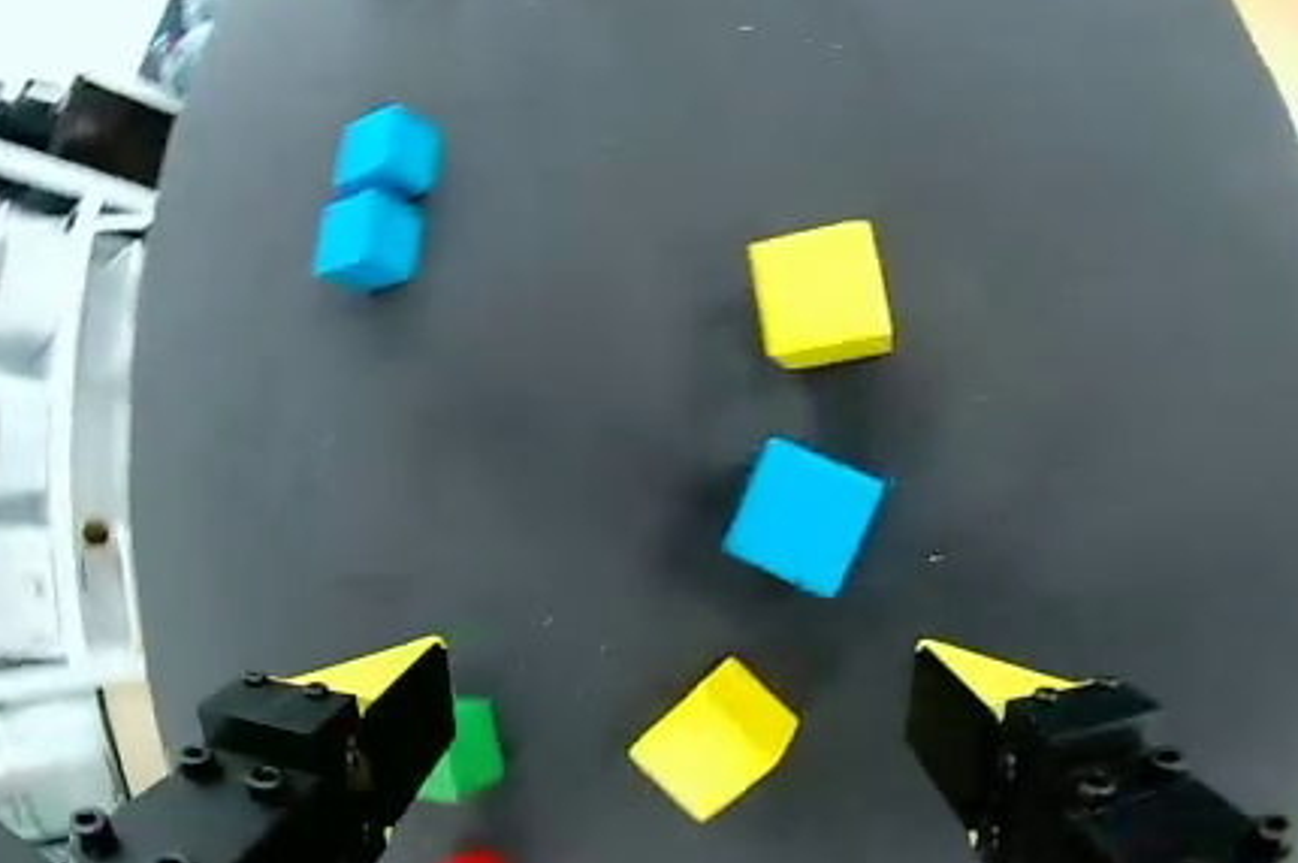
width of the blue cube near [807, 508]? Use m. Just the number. 0.030
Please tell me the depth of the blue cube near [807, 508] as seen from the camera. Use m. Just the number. 0.149
